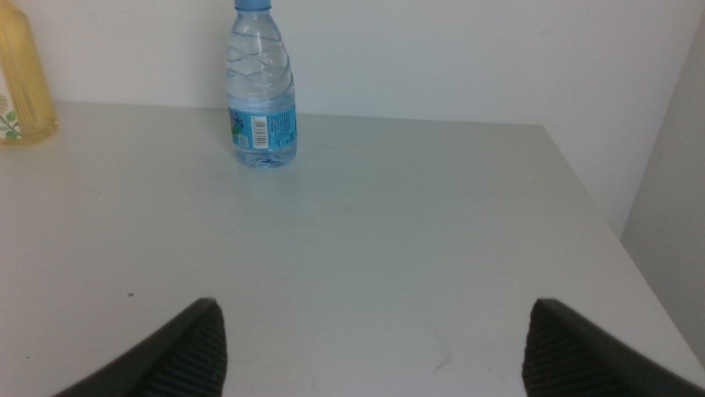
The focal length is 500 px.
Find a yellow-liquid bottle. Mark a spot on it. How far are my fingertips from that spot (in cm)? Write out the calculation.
Where the fingertips would meet: pixel (376, 335), depth ≈ 11.9 cm
Yellow-liquid bottle: pixel (28, 115), depth ≈ 54.9 cm
Ahead = object depth - fingertip depth = 54.9 - 11.9 = 43.0 cm
Right of the fingertips ≈ -35.6 cm
Down from the fingertips ≈ -12.6 cm
Straight-line distance = sqrt(ahead^2 + right^2 + down^2) = sqrt(43.0^2 + (-35.6)^2 + (-12.6)^2) = 57.2 cm
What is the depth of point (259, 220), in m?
0.439
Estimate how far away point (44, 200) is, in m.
0.454
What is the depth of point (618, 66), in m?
0.595
